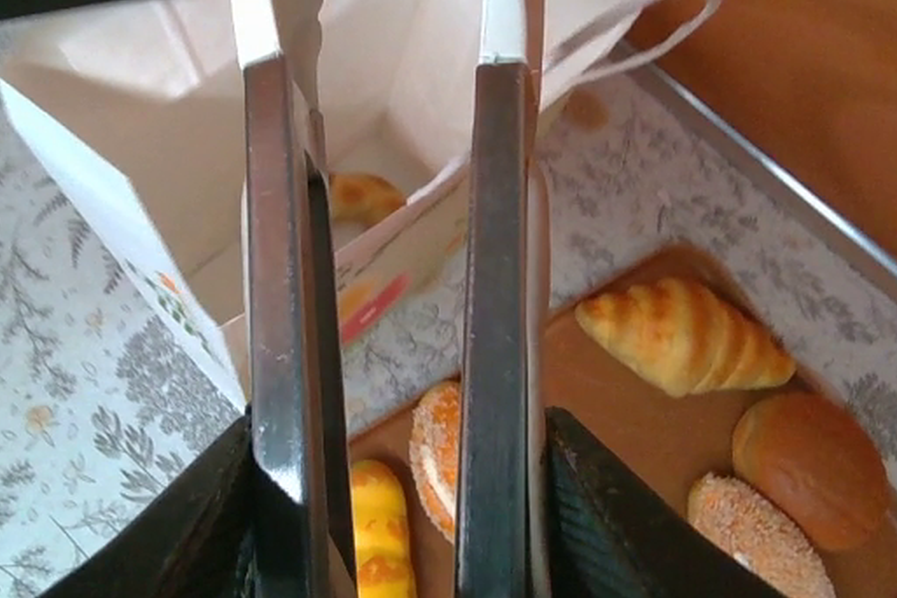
### If the round brown bun at 801,450 were removed, would the number of items to the right of the gripper, from the camera's view, go down?
Yes.

### Sorting detections by x ascending, would the round brown bun at 801,450 come before or after an object sitting exactly at the image centre?
After.

